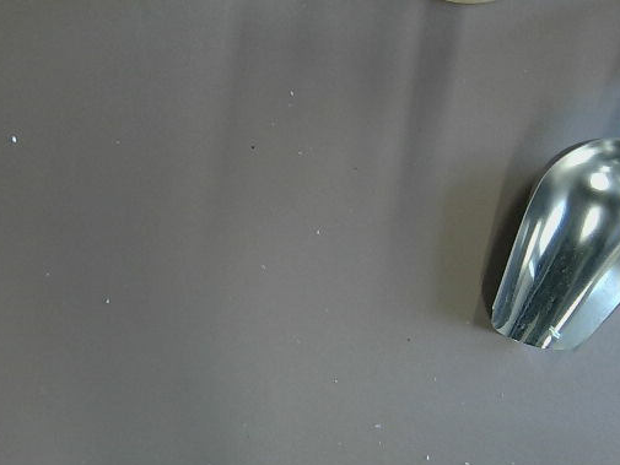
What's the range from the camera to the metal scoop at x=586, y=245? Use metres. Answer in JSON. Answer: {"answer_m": 0.383}
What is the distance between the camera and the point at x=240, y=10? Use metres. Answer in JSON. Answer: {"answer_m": 0.372}
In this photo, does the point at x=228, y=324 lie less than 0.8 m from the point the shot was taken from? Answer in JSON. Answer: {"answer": true}
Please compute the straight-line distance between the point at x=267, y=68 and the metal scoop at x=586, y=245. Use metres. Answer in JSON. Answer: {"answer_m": 0.244}
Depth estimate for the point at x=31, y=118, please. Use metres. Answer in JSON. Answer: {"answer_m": 0.357}
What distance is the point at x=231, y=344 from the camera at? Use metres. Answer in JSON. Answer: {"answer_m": 0.378}
